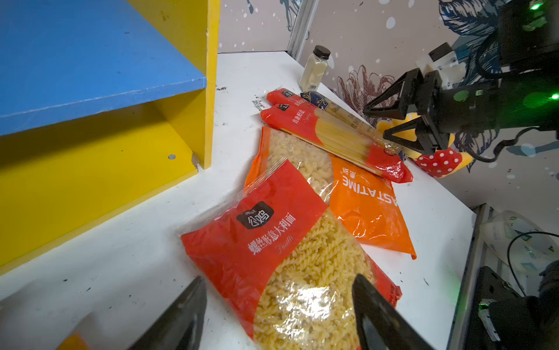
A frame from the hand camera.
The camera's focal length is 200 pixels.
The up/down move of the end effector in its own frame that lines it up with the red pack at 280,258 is 8 centimetres down.
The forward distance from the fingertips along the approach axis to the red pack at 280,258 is 8 centimetres.
